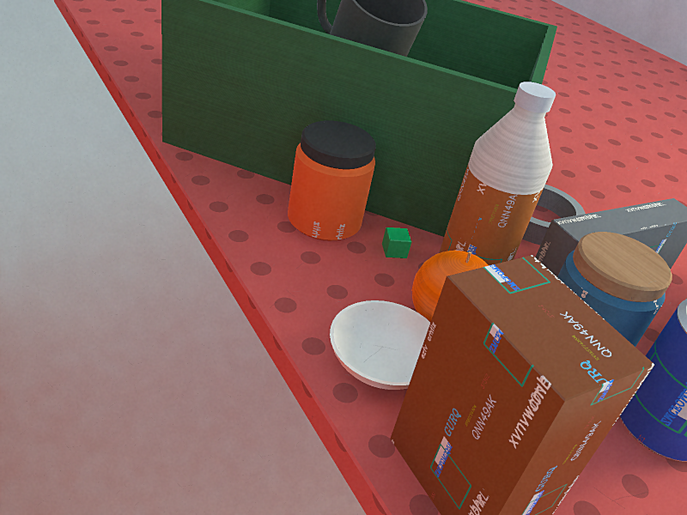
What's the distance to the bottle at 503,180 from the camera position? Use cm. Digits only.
53.0
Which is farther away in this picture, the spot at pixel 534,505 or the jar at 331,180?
jar at 331,180
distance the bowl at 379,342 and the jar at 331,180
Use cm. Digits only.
15.8
